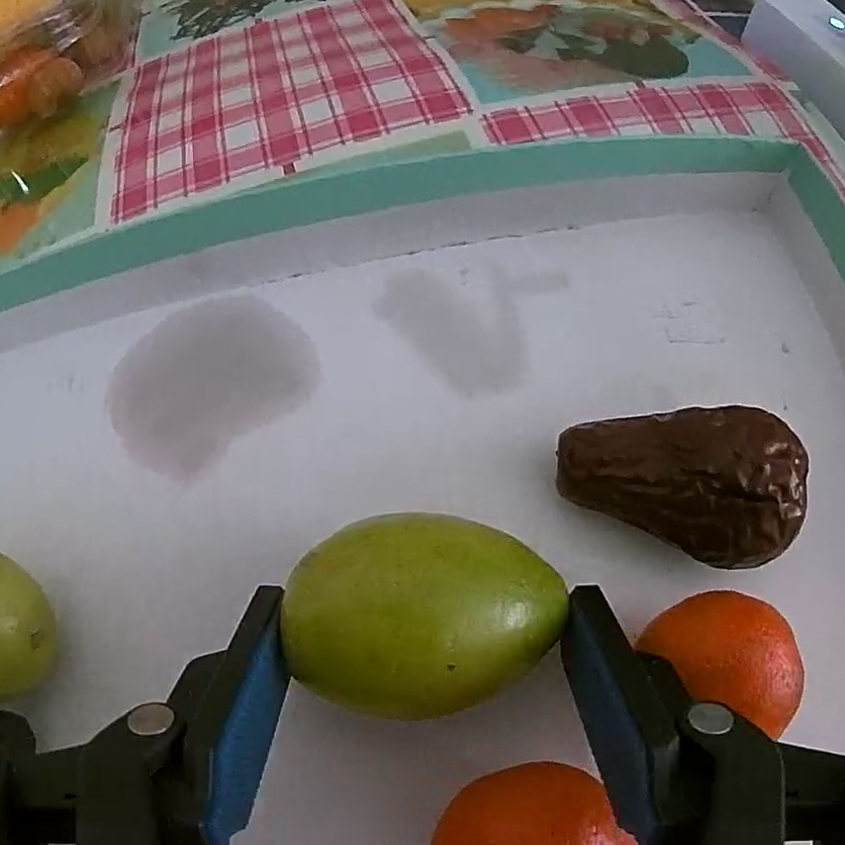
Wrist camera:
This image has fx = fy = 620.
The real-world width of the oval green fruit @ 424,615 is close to 5 centimeters.
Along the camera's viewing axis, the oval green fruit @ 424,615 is 10 centimeters out.
